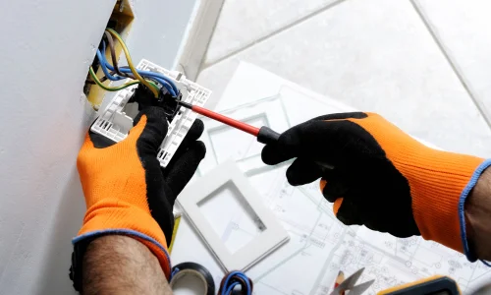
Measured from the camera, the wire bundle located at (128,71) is 690 millimetres away.
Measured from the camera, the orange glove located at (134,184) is 680 millimetres away.
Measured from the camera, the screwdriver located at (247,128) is 715 millimetres away.
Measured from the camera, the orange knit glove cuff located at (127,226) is 654 millimetres away.
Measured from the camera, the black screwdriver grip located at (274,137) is 721 millimetres away.
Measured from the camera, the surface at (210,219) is 933 millimetres away.
